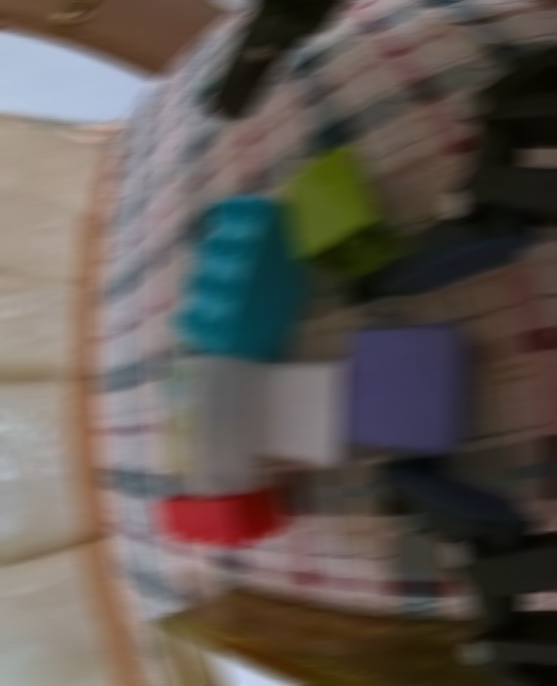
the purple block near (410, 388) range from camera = 10.1 cm
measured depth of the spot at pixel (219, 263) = 13.7 cm
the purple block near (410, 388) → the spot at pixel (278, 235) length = 7.5 cm
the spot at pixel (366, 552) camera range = 12.1 cm
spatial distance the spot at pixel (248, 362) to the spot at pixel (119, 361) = 18.8 cm
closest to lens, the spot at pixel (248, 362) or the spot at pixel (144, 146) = the spot at pixel (248, 362)
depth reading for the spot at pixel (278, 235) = 13.4 cm
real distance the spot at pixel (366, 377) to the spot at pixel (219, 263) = 7.1 cm
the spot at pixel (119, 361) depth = 28.2 cm
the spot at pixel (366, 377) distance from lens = 11.2 cm
